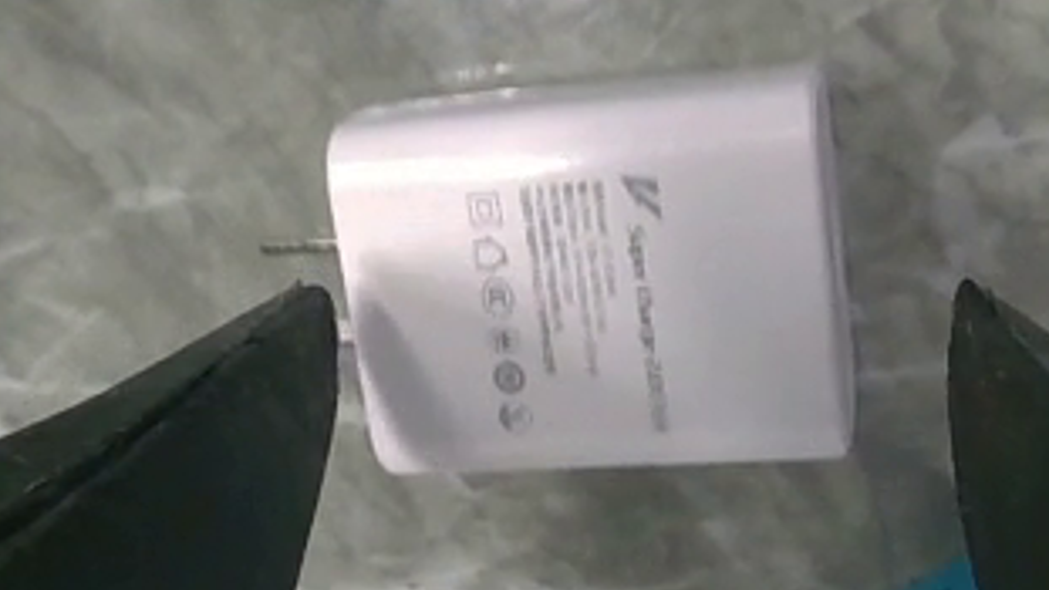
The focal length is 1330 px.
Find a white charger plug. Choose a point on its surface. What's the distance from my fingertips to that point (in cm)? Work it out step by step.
Where the fingertips would meet: pixel (631, 323), depth ≈ 14.9 cm
White charger plug: pixel (598, 281), depth ≈ 15.3 cm
Forward = object depth - fingertip depth = 15.3 - 14.9 = 0.4 cm
Right of the fingertips ≈ -0.4 cm
Down from the fingertips ≈ -0.4 cm
Straight-line distance = √(forward² + right² + down²) = √(0.4² + (-0.4)² + (-0.4)²) = 0.7 cm
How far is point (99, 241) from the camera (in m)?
0.192
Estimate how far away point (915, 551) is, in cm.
18.1
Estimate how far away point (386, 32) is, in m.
0.178
